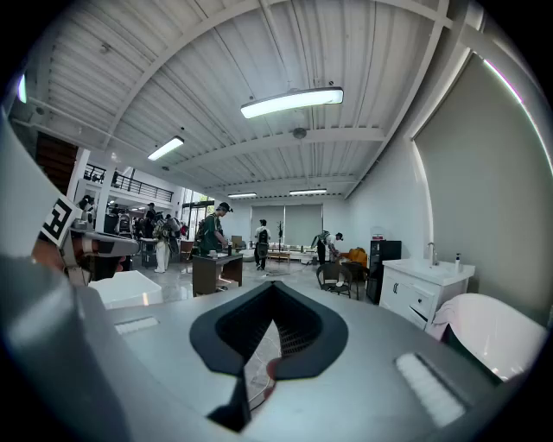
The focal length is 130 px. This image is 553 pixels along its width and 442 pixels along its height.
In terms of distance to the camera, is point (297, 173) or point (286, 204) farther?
point (286, 204)

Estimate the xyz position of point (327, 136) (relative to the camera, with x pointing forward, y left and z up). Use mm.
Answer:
(1874, -864, 1347)

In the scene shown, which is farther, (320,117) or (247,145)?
(247,145)

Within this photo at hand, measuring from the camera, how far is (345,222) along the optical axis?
14.810 feet

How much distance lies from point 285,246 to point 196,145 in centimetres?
419.6

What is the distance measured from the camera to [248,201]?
486.8 cm

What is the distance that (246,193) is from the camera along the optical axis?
448.3 cm

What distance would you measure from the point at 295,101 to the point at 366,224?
3.397 m

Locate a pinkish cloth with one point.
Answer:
[443, 319]

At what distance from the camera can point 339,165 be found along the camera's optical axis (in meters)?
3.010

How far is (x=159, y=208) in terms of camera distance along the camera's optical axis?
4522 millimetres

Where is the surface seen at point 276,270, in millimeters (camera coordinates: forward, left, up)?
(3956, -42, -1657)

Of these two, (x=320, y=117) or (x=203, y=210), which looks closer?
(x=320, y=117)

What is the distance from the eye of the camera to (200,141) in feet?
7.250

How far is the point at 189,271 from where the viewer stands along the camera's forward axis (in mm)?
3193

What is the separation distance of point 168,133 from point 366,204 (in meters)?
4.902

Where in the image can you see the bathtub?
(494, 336)

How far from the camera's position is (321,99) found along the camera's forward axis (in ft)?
3.533

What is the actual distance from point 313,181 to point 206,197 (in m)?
4.049
